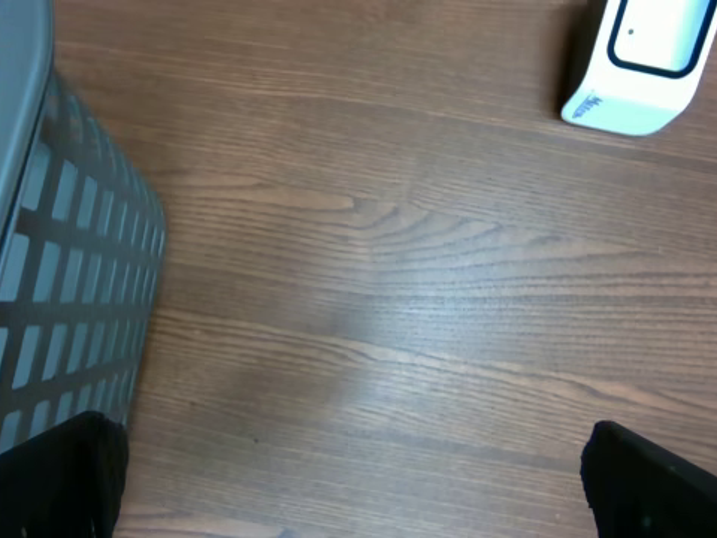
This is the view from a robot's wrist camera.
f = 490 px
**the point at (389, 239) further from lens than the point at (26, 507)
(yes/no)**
yes

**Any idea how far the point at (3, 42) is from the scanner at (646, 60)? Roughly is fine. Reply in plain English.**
distance from the point at (3, 42) to the scanner at (646, 60) is roughly 42 centimeters

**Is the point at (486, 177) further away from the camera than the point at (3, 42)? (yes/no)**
yes

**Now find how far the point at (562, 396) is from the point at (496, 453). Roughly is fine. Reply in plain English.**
The actual distance between the point at (496, 453) and the point at (562, 396) is close to 8 centimeters.

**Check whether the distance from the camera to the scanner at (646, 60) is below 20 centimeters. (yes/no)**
no

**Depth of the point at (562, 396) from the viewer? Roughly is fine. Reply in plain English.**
The estimated depth of the point at (562, 396) from the camera is 42 centimeters.

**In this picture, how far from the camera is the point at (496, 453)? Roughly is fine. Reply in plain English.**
The range from the camera to the point at (496, 453) is 41 centimeters.

